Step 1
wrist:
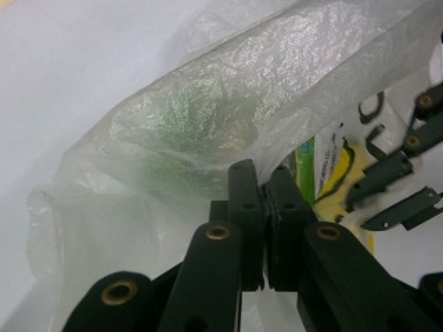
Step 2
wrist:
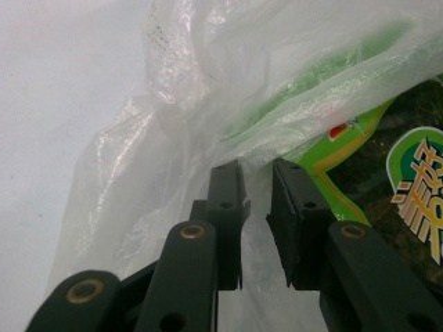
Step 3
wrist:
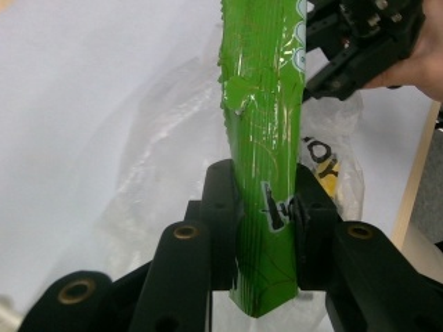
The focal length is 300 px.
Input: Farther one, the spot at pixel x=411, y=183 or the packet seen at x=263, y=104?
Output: the spot at pixel x=411, y=183
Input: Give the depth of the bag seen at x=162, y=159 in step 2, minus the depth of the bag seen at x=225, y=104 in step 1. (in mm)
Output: -65 mm
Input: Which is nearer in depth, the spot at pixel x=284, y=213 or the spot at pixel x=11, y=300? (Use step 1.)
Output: the spot at pixel x=284, y=213
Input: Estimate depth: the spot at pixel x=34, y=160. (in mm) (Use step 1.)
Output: 240 mm
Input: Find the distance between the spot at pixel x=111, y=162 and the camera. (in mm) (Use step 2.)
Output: 102 mm
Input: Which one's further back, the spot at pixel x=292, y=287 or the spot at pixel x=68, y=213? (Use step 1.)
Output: the spot at pixel x=68, y=213
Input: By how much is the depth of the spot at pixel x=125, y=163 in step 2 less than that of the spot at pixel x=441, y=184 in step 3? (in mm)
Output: 1108 mm
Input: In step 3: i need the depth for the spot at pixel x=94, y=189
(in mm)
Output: 292 mm
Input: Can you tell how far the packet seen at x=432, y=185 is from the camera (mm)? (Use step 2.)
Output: 101 mm
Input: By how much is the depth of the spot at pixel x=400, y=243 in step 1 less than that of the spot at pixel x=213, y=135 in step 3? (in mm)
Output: 76 mm
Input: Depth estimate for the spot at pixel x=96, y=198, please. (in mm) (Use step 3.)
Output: 290 mm
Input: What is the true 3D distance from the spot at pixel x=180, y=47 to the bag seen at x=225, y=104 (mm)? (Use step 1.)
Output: 168 mm
